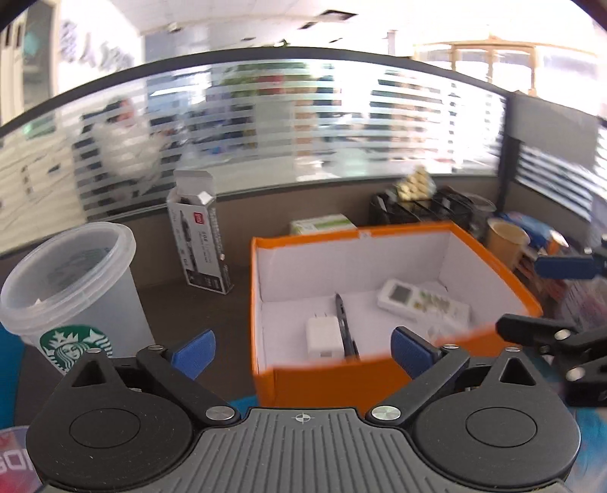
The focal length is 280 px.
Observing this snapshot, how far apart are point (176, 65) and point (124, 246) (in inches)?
10.45

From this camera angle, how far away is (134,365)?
81mm

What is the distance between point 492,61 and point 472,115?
13.996 feet

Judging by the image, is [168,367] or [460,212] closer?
[168,367]

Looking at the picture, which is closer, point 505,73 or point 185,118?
point 185,118

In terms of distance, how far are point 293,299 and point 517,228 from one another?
0.406 metres

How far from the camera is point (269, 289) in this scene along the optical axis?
15.12 inches

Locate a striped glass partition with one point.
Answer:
(304, 125)

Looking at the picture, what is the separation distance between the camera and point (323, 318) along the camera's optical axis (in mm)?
336

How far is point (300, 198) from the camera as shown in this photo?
446 millimetres

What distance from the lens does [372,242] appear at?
0.366m

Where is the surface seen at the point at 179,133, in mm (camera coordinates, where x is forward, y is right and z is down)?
(341, -176, -182)

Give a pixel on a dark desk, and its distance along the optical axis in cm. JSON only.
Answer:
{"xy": [190, 303], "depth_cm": 39.8}

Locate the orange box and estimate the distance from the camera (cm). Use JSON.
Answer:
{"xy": [493, 273], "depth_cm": 29.4}

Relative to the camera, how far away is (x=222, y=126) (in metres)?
0.357

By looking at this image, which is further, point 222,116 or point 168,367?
point 222,116

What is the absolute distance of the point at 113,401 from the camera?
53 millimetres

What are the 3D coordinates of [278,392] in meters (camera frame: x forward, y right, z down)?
(0.197, -0.020, 0.098)

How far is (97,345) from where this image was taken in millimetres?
181

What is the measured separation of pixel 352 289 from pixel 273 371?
0.781 ft
